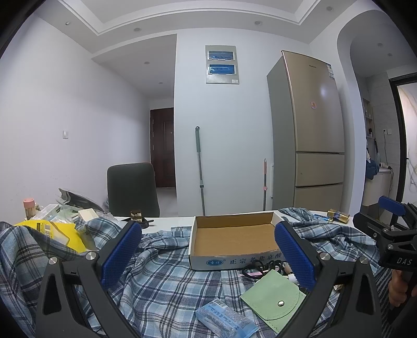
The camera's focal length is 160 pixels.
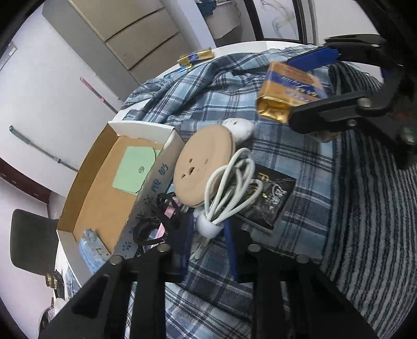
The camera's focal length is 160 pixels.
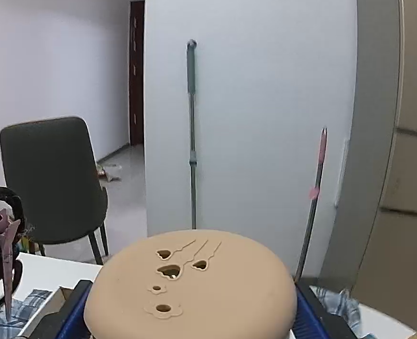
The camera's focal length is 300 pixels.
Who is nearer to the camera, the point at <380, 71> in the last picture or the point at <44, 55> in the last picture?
The point at <380, 71> in the last picture.
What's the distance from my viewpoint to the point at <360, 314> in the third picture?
That's 35.3 cm.
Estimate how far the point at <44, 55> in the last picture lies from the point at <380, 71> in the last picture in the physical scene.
Somewhere around 251.2 cm.
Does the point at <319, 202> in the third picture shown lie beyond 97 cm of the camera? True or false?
True
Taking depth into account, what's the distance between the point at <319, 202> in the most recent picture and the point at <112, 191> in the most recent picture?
Roughly 205.7 cm in a straight line.
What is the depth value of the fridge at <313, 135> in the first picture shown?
Around 96.1 cm.
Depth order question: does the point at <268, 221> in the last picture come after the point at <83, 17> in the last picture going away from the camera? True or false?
False
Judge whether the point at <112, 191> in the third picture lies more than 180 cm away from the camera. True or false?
True
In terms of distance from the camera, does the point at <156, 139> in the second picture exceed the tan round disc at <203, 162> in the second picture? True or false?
True
